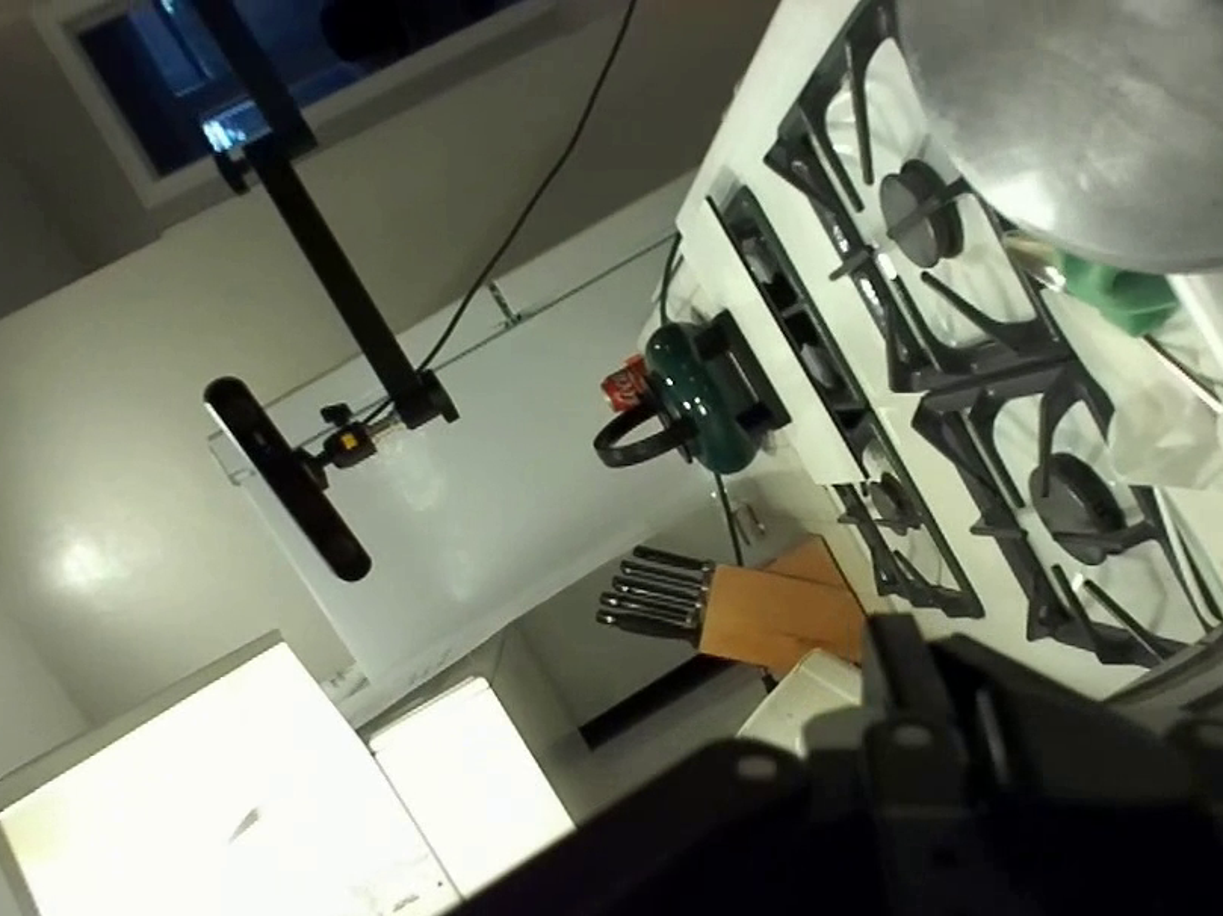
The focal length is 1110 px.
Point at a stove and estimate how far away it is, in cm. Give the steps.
Pixel: (960, 398)
Opposite edges: (754, 63), (1082, 653)
Apparent size = sqrt((1082 - 754)^2 + (653 - 63)^2) = 675 px
Actual size ≈ 49.7 cm
Distance from the camera = focal length * actual size / apparent size = 1110 * 49.7 / 675 = 81.7 cm
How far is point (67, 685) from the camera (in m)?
2.355
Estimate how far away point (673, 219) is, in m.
1.993
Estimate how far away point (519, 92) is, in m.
2.930
